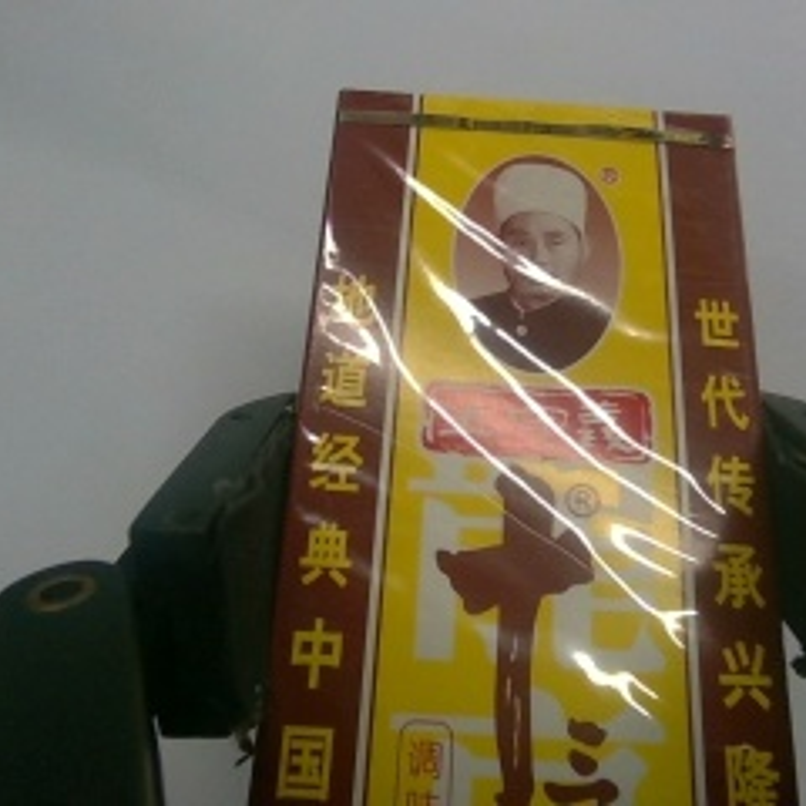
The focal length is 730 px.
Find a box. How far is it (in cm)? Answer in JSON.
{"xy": [528, 659], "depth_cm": 8.0}
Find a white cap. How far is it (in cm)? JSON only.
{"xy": [539, 189], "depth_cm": 10.2}
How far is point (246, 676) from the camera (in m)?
0.073
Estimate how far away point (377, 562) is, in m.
0.083
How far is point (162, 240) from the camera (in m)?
0.182
